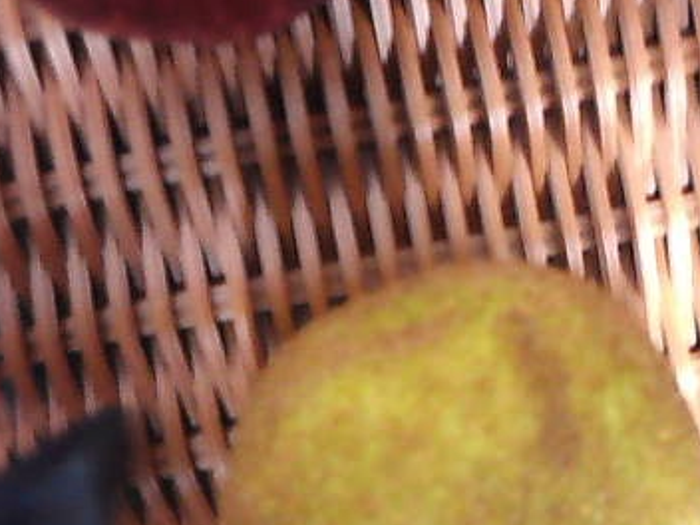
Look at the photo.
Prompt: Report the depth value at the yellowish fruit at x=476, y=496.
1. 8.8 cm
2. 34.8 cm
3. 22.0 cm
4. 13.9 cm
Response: 1

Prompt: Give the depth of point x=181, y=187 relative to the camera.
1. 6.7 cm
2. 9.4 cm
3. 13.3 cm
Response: 3

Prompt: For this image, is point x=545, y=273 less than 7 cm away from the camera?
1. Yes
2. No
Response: 2

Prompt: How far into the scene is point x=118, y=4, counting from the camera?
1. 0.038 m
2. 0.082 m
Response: 2

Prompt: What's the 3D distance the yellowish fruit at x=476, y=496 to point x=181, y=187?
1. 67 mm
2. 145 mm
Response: 1

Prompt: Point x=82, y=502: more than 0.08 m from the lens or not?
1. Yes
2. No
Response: 1

